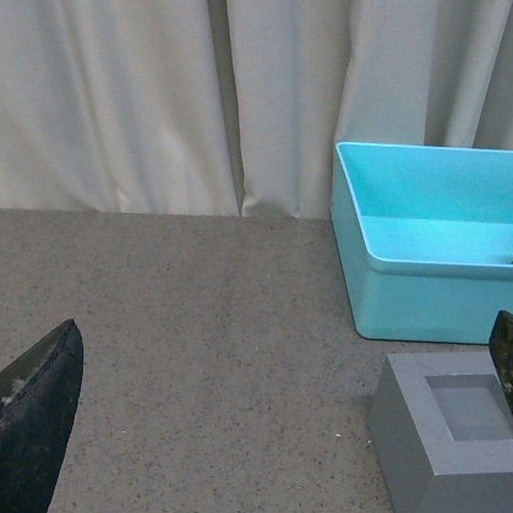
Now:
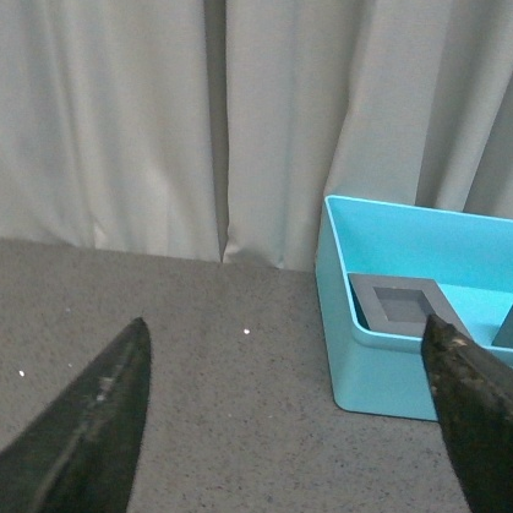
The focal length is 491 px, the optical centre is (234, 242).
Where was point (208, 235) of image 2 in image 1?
[226, 191]
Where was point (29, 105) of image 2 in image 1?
[47, 80]
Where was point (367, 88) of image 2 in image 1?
[368, 31]
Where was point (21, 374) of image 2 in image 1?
hidden
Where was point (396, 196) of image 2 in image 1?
[404, 138]
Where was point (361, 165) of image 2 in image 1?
[368, 109]
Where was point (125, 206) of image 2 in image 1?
[145, 169]
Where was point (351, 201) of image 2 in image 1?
[362, 146]
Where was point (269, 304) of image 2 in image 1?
[289, 250]
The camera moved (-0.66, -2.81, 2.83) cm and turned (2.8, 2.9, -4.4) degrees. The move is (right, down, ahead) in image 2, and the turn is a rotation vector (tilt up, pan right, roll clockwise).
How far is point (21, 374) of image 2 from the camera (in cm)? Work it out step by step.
In image 1: hidden, so can't triangulate
Depth by eye ≈ 43.6 cm
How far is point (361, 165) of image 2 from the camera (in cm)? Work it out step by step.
In image 1: (368, 109)
Lens distortion: small
Corrected for the turn = (368, 109) rotated by (-2.8, -2.9, 4.4) degrees = (349, 145)
Parallax in y = 145 - 165 = -20 px
Pixels from centre = 145 - 242 = -97 px
Depth = (focal length × move down - pixels from centre × move ahead) / parallax = (491 × (-2.81) - (-97) × 2.83) / (-20) = (-1379.71 - (-274.51)) / (-20) = -1105.2 / (-20) = 55.3 cm
